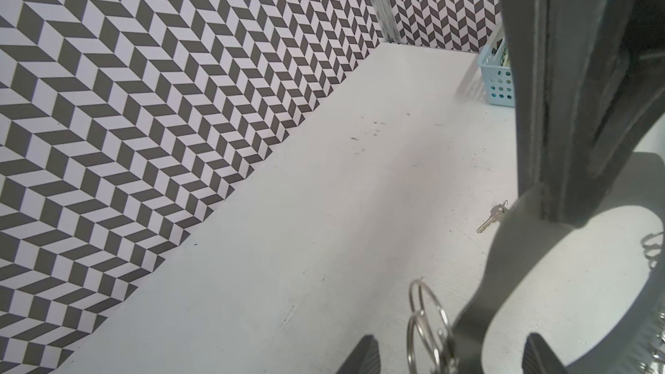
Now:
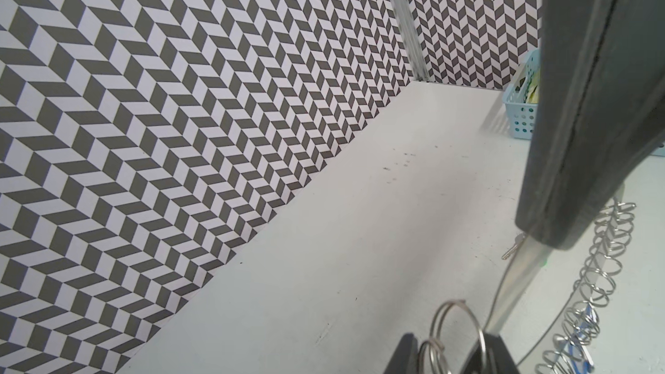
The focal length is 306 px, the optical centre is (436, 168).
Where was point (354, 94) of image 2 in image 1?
[316, 56]
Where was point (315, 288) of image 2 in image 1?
[279, 269]
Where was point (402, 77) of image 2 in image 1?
[370, 38]
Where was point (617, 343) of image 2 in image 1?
[591, 314]
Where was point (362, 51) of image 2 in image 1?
[323, 8]
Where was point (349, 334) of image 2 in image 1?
[316, 316]
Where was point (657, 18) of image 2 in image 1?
moved
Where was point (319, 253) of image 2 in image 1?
[283, 231]
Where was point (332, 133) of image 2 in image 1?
[293, 101]
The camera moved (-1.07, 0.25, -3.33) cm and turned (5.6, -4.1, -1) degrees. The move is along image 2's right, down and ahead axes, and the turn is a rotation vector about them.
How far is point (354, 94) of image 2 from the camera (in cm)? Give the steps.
Match in image 1: (316, 56)
Lens distortion: small, but non-square pixels can throw off triangulation
Depth ~ 70.6 cm
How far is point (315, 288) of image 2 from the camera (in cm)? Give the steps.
Match in image 1: (279, 269)
Lens distortion: small, but non-square pixels can throw off triangulation
Depth ~ 47.9 cm
